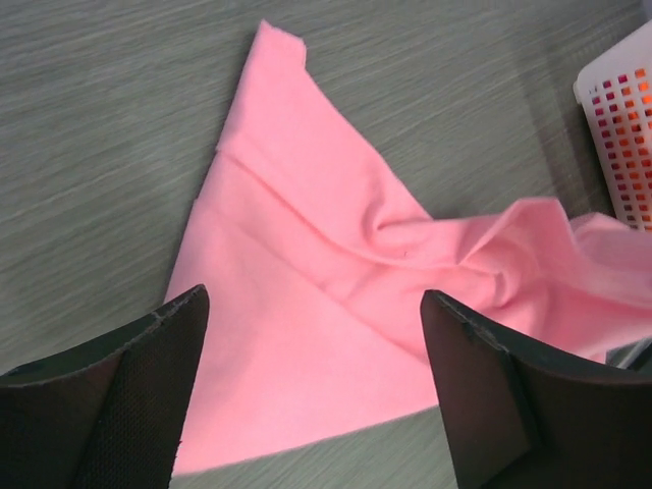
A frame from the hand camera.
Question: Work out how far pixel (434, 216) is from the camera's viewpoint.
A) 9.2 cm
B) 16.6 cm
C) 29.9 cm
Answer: C) 29.9 cm

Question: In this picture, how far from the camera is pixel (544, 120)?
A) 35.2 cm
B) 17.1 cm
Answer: A) 35.2 cm

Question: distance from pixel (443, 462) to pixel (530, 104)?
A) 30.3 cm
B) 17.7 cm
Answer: A) 30.3 cm

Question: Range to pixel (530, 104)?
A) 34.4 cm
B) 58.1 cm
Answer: A) 34.4 cm

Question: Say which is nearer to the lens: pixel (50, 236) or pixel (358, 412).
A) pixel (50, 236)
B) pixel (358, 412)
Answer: A) pixel (50, 236)

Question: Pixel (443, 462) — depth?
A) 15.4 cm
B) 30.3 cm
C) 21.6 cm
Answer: B) 30.3 cm

